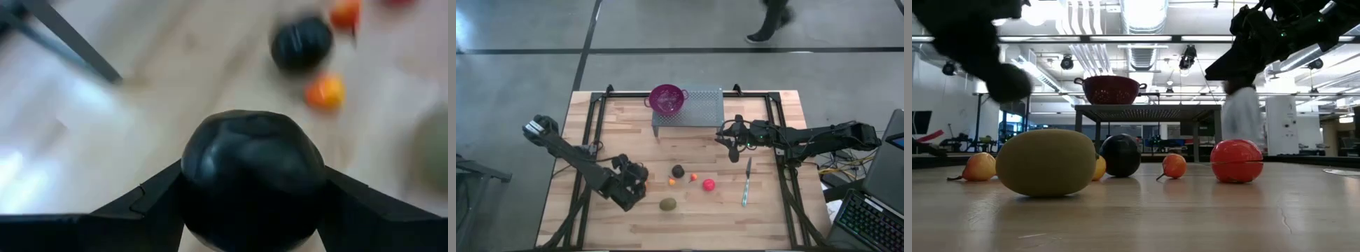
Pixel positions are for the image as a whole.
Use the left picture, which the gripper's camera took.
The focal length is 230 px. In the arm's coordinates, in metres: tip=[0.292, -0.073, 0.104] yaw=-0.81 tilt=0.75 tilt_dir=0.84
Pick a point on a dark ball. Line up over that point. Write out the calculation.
Dark ball: pixel (250, 178)
Going straight down, the gripper lands at: (247, 167)
Error right in the image ~ 0.000 m
Error up in the image ~ -0.011 m
Image right, in the arm's axes = (cos(yaw), sin(yaw)) = (cos(-0.81), sin(-0.81)) = (0.689, -0.724)
Image up, in the arm's axes = (-sin(yaw), cos(yaw)) = (0.724, 0.689)
Move = error right * image right + error up * image up = 0.000 * (0.689, -0.724) + (-0.011) * (0.724, 0.689) = (-0.008, -0.008) m
New position = tip + move = (0.292, -0.073) + (-0.008, -0.008) = (0.284, -0.081) m
Length of the move = sqrt((-0.008)**2 + (-0.008)**2) = 0.011 m
Lined up already (within 0.02 m)? 0.011 < 0.02, so yes
